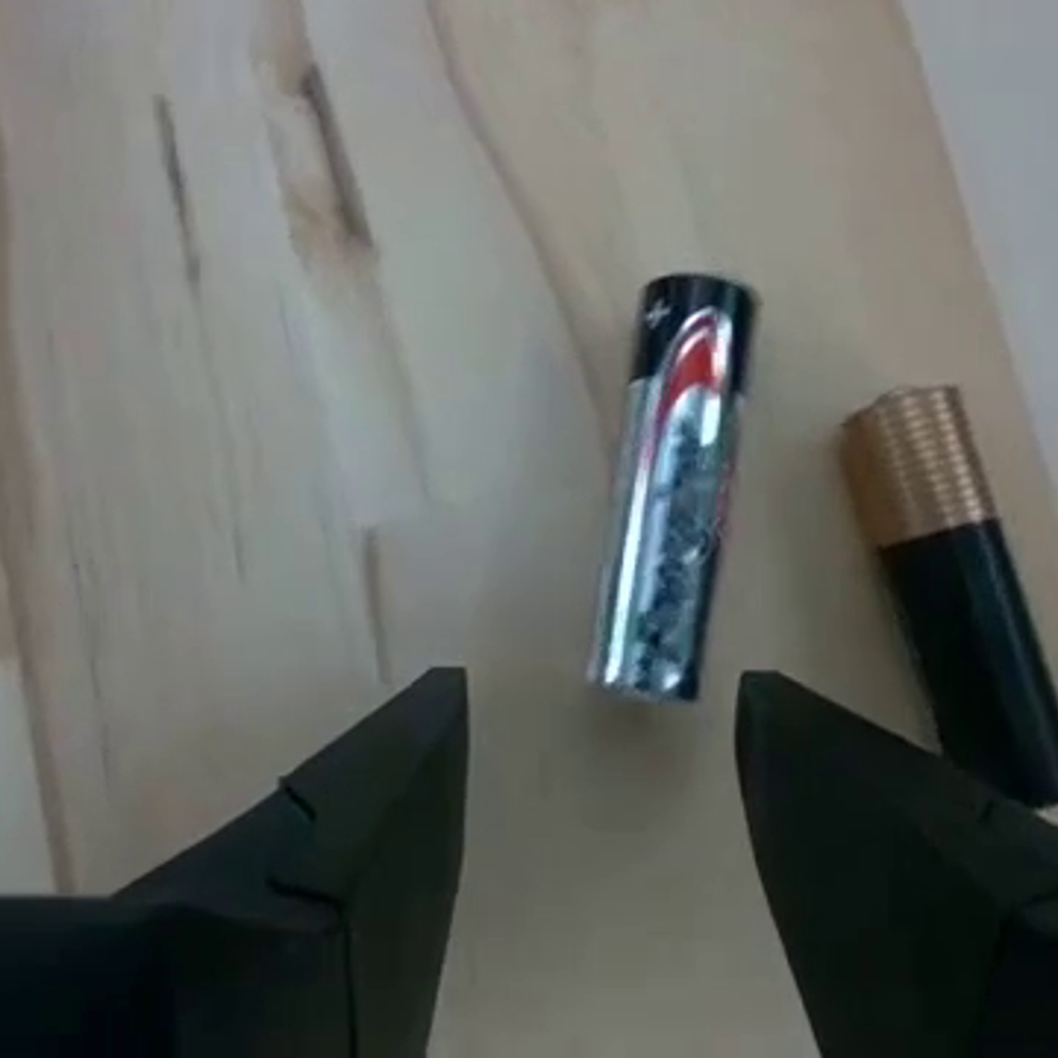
If the silvery cylindrical battery at pixel (697, 307) is dragged toward the copper-and-black battery at pixel (912, 465), which side of the silvery cylindrical battery at pixel (697, 307) trails, left or right? Left.
Mirror this picture across its horizontal midline: is the silvery cylindrical battery at pixel (697, 307) now left or right of centre? Right.
